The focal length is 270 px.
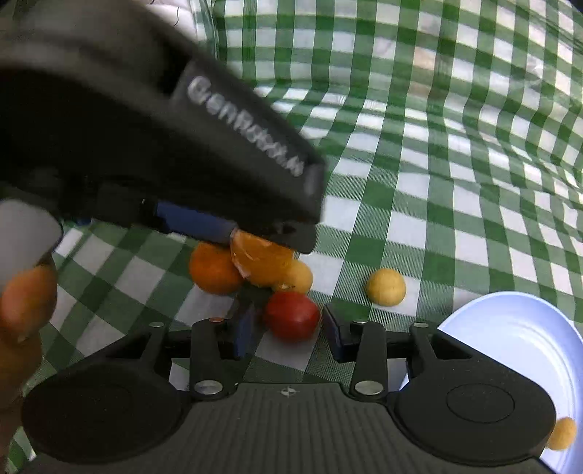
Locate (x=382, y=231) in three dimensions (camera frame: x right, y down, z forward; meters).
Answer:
(0.077, -0.011, 0.217)

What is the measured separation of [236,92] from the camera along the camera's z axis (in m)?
0.04

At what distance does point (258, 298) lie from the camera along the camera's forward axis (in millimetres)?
183

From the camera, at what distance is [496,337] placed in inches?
5.66

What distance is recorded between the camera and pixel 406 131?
0.31 metres

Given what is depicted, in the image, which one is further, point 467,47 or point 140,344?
point 467,47

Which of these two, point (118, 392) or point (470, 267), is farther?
point (470, 267)

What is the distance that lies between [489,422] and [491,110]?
1.493ft

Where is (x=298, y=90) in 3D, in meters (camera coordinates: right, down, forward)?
(0.015, -0.251, 0.396)

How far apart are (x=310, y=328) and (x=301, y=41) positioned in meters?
0.41

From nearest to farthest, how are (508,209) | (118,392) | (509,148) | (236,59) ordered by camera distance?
1. (118,392)
2. (508,209)
3. (509,148)
4. (236,59)

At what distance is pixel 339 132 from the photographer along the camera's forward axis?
12.13 inches

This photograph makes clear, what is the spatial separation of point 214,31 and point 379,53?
26.5 centimetres

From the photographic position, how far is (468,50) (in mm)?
258

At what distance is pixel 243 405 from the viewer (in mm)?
51

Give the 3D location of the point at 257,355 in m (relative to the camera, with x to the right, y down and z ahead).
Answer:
(-0.020, 0.069, 0.159)

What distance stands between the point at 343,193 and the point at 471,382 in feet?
0.68

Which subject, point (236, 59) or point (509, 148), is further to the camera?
point (236, 59)

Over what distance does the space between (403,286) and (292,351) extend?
0.09m

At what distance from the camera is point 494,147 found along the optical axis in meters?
0.29

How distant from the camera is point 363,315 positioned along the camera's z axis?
177 mm

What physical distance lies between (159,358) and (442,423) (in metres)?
0.07

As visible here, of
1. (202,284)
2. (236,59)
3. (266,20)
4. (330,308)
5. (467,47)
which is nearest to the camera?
(330,308)
